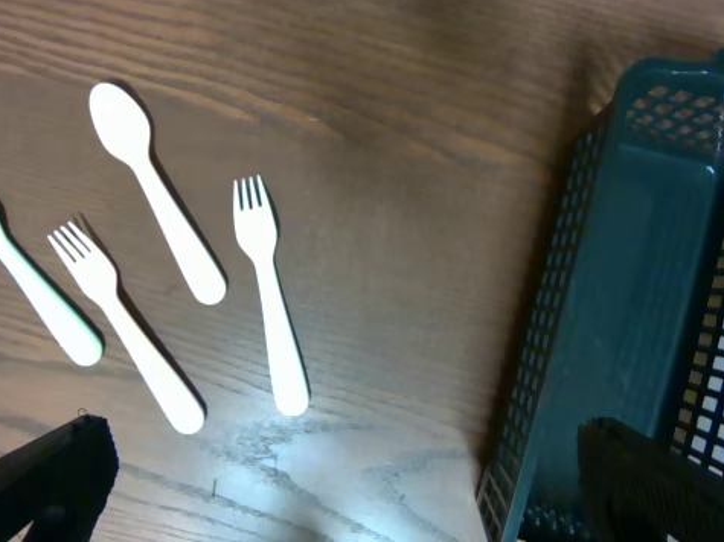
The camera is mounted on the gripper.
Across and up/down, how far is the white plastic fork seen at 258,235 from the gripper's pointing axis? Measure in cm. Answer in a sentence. The in-plane displacement from the gripper axis to the white plastic fork seen at 258,235 amounts to 5 cm to the left and 5 cm down.
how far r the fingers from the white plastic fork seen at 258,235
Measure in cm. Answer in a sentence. The white plastic fork seen at 258,235 sits 24 cm from the gripper's fingertips.
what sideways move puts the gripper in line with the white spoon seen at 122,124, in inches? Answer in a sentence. I need to move sideways to line up with the white spoon seen at 122,124, and the move is 6 in to the left.
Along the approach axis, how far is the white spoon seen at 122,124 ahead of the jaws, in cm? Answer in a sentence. Along the tool axis, the white spoon seen at 122,124 sits beyond the tool tip by 26 cm.
